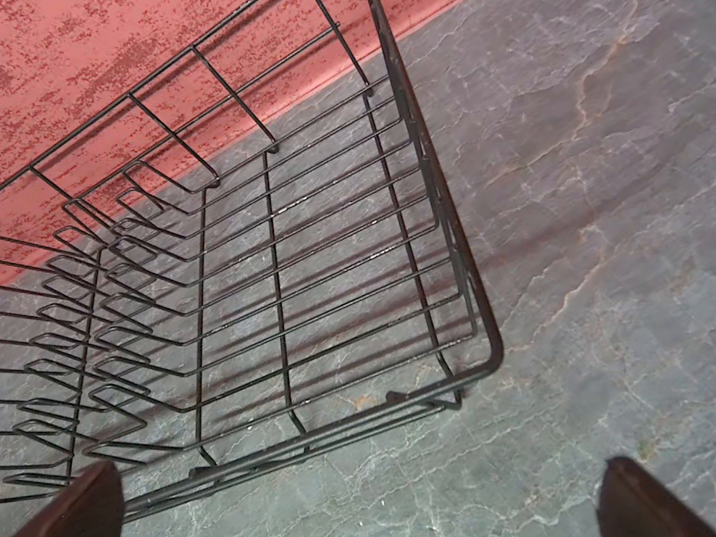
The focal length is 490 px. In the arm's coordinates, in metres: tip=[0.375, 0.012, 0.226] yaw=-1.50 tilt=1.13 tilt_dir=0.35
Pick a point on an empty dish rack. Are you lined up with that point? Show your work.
Empty dish rack: at (194, 277)
Where the gripper would land if lowered vertically: (565, 528)
Offset right in the image ~ -0.288 m
Offset up in the image ~ 0.199 m
Image right, in the arm's axes = (cos(yaw), sin(yaw)) = (cos(-1.50), sin(-1.50)) = (0.071, -0.997)
Image up, in the arm's axes = (-sin(yaw), cos(yaw)) = (0.997, 0.071)
Move = offset right * image right + offset up * image up = -0.288 * (0.071, -0.997) + 0.199 * (0.997, 0.071) = (0.178, 0.301) m
Target = tip + move = (0.375, 0.012) + (0.178, 0.301) = (0.553, 0.313) m
Distance to move = sqrt(0.178**2 + 0.301**2) = 0.350 m
Lined up (within 0.02 m)? 0.350 >= 0.02, so no
